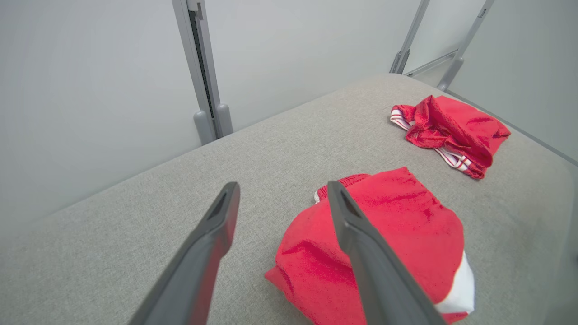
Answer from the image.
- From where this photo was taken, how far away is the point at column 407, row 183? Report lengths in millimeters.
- 253 mm
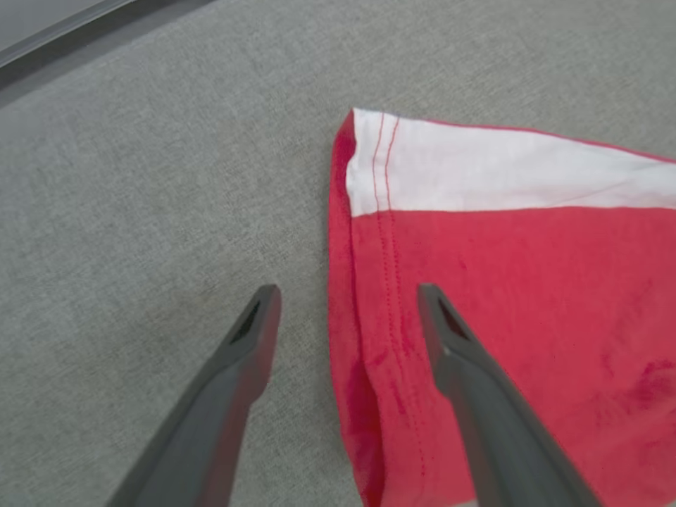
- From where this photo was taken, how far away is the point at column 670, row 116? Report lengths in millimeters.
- 208 mm
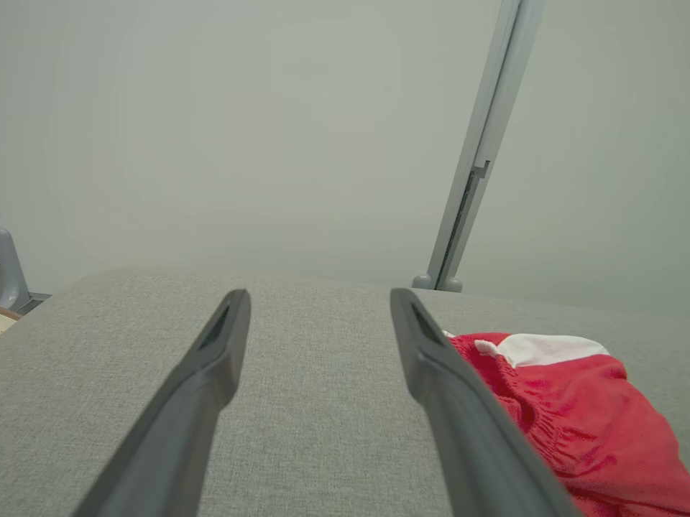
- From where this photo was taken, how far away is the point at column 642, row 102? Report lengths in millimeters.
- 676 mm
